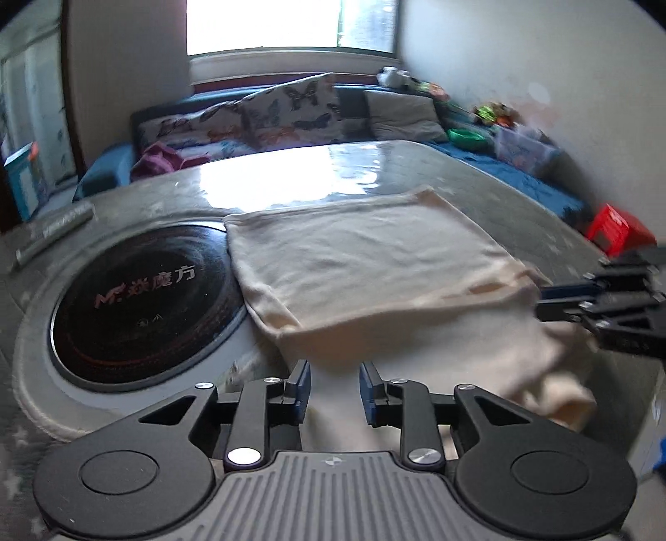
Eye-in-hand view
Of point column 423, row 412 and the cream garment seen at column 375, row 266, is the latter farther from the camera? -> yes
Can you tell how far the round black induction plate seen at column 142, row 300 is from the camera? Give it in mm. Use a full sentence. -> The round black induction plate seen at column 142, row 300 sits 244mm from the camera.
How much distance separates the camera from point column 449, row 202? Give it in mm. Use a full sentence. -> The range from the camera to point column 449, row 202 is 415mm.
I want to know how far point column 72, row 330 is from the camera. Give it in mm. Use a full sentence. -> The camera is separated from point column 72, row 330 by 208mm.
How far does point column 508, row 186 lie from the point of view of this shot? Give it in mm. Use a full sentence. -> The camera sees point column 508, row 186 at a depth of 512mm.
